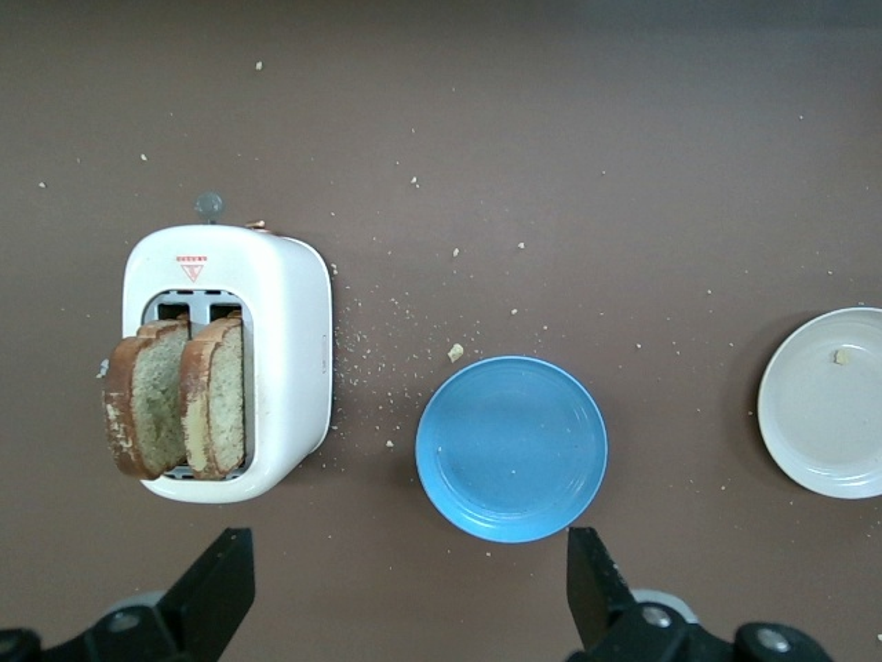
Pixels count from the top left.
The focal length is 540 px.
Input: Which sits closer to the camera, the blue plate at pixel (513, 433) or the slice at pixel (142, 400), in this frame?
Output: slice
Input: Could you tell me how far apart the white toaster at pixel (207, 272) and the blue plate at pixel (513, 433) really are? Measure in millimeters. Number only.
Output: 336
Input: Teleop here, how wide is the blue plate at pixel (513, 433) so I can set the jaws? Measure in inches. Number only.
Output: 7.7
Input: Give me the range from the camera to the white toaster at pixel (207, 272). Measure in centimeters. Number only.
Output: 40.5
